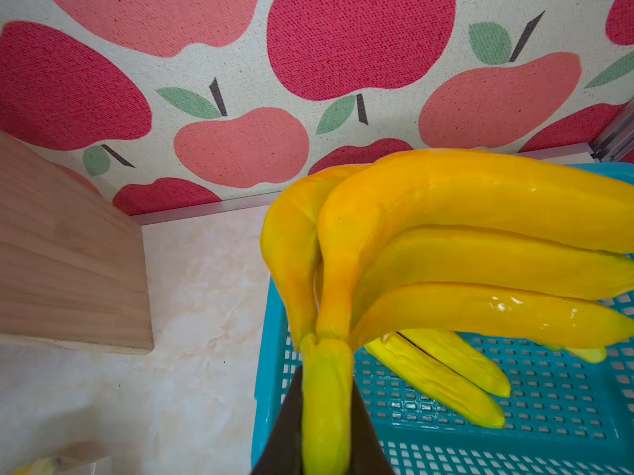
Check which of the surface at [25, 233] and the surface at [107, 326] is farther from the camera.
[1] the surface at [107, 326]
[2] the surface at [25, 233]
[1] the surface at [107, 326]
Please compare the surface at [170, 415] and the surface at [28, 193] and say which is nearer to the camera.
[1] the surface at [28, 193]
[2] the surface at [170, 415]
[1] the surface at [28, 193]
Depth of the surface at [140, 295] from the viewer?
[1] 37 cm
[2] 73 cm
[1] 37 cm
What is the depth value of the surface at [348, 406]?
[1] 6 cm
[2] 3 cm
[3] 9 cm
[4] 5 cm
[1] 6 cm
Let me know the depth of the surface at [246, 430].
[1] 16 cm
[2] 30 cm
[2] 30 cm
